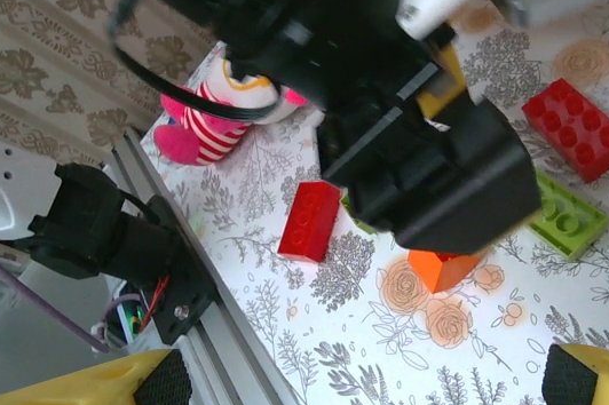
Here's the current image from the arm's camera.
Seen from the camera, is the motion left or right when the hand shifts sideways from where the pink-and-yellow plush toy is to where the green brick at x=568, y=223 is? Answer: Right.
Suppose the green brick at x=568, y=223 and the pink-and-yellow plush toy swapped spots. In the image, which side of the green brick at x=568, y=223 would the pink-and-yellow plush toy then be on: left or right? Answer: Right.
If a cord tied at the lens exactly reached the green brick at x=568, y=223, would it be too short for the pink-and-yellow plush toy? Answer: Yes.
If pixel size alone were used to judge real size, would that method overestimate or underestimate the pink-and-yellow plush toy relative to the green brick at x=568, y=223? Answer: Underestimate.
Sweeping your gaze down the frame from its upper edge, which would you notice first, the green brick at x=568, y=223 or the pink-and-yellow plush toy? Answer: The pink-and-yellow plush toy.
